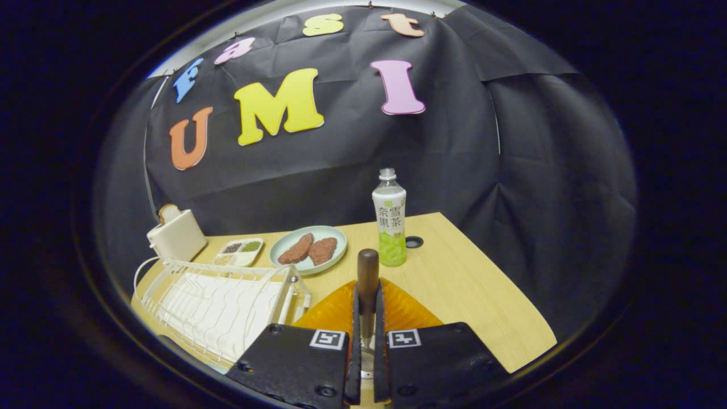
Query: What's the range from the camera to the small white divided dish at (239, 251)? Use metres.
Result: Roughly 0.44 metres from the viewpoint.
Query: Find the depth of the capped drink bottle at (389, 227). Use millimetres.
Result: Maybe 309 millimetres.
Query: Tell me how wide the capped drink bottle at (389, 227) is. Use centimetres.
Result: Around 5 centimetres across.
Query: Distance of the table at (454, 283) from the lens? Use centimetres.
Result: 28 centimetres.
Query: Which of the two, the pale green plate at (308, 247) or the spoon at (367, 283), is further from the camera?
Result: The pale green plate sits farther back.
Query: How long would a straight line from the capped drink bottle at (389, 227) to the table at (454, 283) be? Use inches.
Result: Straight line: 7 inches.
